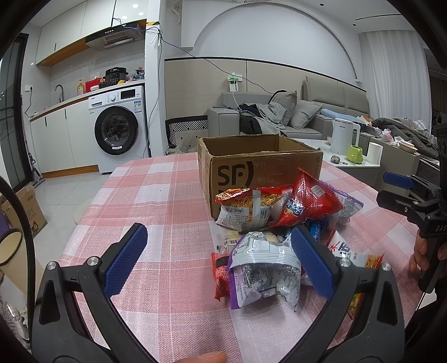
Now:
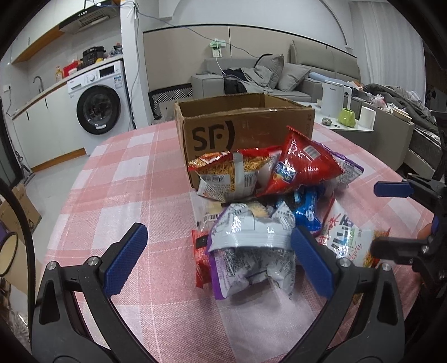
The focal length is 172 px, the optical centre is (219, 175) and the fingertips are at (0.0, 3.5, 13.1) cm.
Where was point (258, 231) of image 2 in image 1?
[272, 252]
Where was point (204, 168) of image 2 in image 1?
[228, 201]
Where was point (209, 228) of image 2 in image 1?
[229, 250]
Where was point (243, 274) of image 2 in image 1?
[258, 287]
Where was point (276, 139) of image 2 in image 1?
[288, 178]
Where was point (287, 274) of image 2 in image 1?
[293, 287]
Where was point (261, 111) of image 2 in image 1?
[277, 154]
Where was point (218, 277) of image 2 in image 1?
[236, 289]
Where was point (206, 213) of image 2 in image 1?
[226, 238]
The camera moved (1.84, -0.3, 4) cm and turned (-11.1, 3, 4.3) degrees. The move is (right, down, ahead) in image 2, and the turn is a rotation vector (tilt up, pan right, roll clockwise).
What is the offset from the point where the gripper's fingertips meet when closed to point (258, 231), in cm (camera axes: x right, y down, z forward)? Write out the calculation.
Match in image 1: (272, 252)
Lens distortion: too large to triangulate
Estimated depth ~ 13.4 cm
Right of the camera ~ 3.2 cm
Down from the camera ~ 4.6 cm
Offset = (right, down, depth) - fingertips = (3.2, 4.6, 13.4) - (0.0, 3.5, 13.1) = (3.2, 1.1, 0.3) cm
Between the fingers? maybe
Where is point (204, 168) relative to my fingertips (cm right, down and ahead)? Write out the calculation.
Match in image 1: (228, 201)
Lens distortion: small
Without the rotation = (228, 201) rotated by (11.1, -3, -4.3) degrees = (220, 167)
Shift in x = 220 - 204 = 16 px
Pixels from centre = 220 - 219 = 1 px
Depth = (focal length * move right - pixels from centre * move ahead) / shift = (172 * 1.84 - 1 * 4) / 16 = (316.48 - 4) / 16 = 312.48 / 16 = 19.5 cm
Right of the camera = (x - centre x) * depth / focal length = (204 - 219) * 19.5 / 172 = -1.7 cm
Down from the camera = (y - centre y) * depth / focal length = (168 - 175) * 19.5 / 172 = -0.8 cm
Offset = (right, down, depth) - fingertips = (-1.7, -0.8, 19.5) - (0.0, 3.5, 13.1) = (-1.7, -4.3, 6.4) cm
Between the fingers? no
